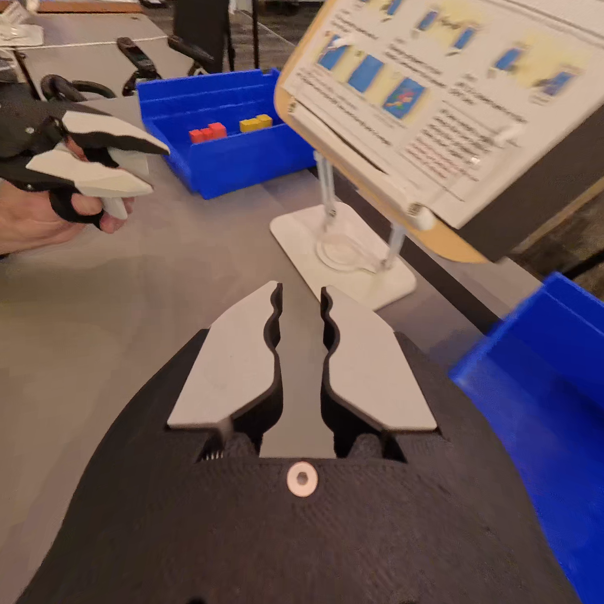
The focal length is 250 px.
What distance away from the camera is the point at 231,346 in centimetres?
8.7

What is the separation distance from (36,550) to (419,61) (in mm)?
538

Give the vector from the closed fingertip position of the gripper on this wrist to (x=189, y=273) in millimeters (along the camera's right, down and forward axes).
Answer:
(-163, -33, 220)

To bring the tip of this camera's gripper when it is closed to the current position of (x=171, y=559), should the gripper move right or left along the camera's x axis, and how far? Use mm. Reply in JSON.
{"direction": "left", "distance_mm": 22}

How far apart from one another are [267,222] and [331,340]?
37.9 cm

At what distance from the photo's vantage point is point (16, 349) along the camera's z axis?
11.09 inches

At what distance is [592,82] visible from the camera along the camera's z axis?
0.180 m

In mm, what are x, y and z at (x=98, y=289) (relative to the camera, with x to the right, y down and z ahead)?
(-268, -16, 333)

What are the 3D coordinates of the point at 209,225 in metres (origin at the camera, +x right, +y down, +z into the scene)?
(-0.154, -0.127, 0.420)

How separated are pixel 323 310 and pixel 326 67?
0.318 metres

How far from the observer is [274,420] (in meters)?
0.076

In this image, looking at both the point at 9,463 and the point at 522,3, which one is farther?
the point at 9,463

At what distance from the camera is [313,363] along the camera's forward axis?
1.041 ft

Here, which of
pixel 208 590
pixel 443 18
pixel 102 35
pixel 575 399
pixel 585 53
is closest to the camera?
pixel 208 590

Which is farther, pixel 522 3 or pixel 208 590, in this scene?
pixel 522 3

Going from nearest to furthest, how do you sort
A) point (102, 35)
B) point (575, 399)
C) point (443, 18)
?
point (443, 18) → point (575, 399) → point (102, 35)

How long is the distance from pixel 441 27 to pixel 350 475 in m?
0.357

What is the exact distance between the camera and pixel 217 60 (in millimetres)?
1015

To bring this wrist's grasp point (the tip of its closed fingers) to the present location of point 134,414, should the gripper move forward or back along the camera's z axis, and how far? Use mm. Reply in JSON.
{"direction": "back", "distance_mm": 79}

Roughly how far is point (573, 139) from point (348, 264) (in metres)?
0.256

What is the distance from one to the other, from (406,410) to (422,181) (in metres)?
0.232

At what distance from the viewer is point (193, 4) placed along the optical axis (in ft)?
3.374

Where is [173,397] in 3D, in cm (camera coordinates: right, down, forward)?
(-3.5, 2.6, 7.0)

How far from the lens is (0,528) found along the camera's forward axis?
208 millimetres

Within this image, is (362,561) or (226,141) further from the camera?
(226,141)

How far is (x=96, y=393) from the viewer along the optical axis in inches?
10.58

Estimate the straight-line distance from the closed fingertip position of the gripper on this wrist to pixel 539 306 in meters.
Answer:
0.365
